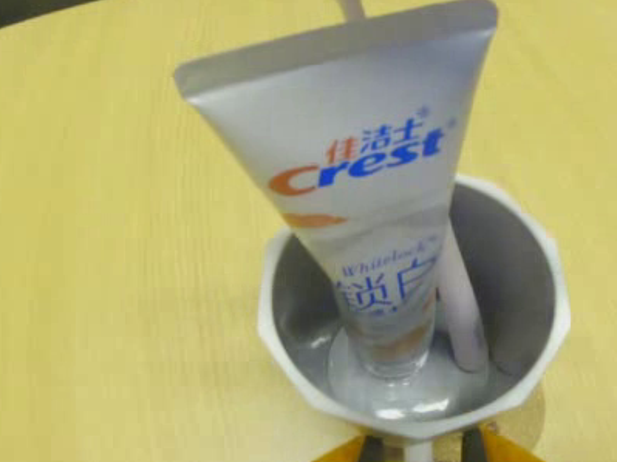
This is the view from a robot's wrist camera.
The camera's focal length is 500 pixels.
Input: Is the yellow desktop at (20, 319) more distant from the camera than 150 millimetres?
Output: yes
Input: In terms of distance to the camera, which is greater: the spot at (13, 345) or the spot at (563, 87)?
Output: I think the spot at (563, 87).
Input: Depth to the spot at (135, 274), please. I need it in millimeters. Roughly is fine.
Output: The depth is 279 millimetres.
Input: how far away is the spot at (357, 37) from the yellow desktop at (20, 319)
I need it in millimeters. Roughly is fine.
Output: They're about 291 millimetres apart.
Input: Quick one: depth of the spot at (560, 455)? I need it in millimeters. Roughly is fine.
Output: The depth is 201 millimetres.
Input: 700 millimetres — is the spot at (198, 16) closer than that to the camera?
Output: yes
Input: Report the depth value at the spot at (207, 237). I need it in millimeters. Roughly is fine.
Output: The spot at (207, 237) sits about 290 millimetres away.
